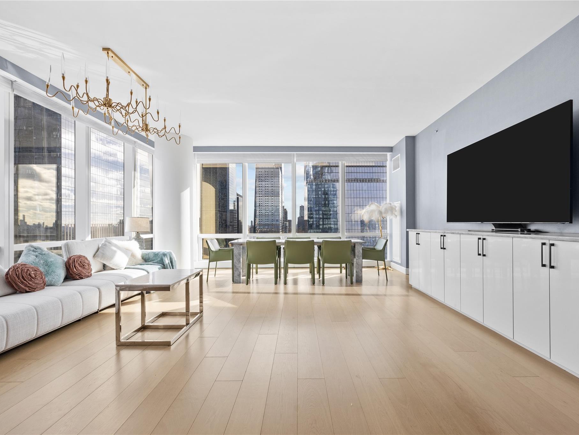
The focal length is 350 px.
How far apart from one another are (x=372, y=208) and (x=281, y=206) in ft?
6.95

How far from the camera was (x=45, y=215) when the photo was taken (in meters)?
4.35

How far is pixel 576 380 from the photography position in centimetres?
221

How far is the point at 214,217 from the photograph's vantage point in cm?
819

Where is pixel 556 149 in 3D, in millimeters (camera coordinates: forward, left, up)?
(2765, -2194, 554)

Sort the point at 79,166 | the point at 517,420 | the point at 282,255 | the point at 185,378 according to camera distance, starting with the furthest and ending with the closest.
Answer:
the point at 282,255 > the point at 79,166 > the point at 185,378 > the point at 517,420

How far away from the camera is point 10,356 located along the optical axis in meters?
2.79

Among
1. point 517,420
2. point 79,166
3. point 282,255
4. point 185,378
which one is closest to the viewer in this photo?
point 517,420

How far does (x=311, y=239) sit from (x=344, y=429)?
14.3ft

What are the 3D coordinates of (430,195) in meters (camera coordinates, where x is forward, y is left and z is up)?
(5.97, -2.47, 0.39)

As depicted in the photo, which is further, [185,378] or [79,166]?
[79,166]

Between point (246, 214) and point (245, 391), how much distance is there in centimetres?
621

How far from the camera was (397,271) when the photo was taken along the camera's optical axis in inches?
289

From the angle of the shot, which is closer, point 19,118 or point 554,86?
point 554,86

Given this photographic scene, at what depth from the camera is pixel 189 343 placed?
3.02 m

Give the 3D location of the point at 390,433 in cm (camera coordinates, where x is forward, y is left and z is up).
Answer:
(166, -49, -105)

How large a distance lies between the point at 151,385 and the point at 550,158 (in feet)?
11.5

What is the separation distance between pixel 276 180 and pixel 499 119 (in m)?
5.12

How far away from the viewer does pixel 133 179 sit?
6.57 meters

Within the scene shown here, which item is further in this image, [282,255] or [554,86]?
[282,255]

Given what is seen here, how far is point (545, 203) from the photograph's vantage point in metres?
2.86

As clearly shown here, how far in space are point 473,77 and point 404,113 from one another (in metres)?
1.47

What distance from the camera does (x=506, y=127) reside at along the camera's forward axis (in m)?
3.75
